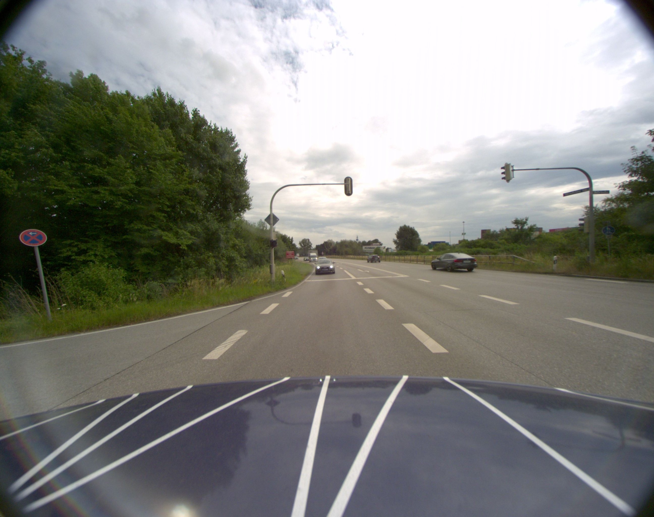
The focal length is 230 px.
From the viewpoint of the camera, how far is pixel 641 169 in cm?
1298

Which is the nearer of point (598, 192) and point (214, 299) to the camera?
point (214, 299)

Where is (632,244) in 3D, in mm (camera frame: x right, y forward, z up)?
(21783, 16450, 1185)

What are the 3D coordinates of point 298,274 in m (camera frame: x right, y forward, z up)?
(-2.72, 21.06, -1.20)

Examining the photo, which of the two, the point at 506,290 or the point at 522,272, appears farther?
the point at 522,272

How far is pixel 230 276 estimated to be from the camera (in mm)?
14720

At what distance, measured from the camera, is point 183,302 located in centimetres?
808

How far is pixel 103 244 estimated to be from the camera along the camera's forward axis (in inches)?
348

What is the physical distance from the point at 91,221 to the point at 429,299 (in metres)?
13.0

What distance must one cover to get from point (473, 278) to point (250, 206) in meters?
14.9

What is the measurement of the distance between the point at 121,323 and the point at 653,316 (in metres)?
13.2

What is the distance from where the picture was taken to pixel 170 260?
35.4ft

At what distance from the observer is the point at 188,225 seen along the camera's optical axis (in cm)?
1123

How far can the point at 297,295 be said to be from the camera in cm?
1039

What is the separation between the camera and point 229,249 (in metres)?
15.0

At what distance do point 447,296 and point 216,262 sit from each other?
1195 cm

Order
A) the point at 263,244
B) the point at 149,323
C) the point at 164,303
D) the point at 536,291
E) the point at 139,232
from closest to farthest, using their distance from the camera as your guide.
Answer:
the point at 149,323 < the point at 164,303 < the point at 536,291 < the point at 139,232 < the point at 263,244

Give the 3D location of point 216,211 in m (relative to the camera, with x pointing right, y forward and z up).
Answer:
(-7.59, 15.59, 3.34)

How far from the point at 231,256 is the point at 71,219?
6.77 m

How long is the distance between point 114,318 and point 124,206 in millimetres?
4806

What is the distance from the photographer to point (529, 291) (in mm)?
8973

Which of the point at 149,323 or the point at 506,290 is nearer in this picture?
the point at 149,323

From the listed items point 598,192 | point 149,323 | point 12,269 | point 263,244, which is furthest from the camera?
point 263,244
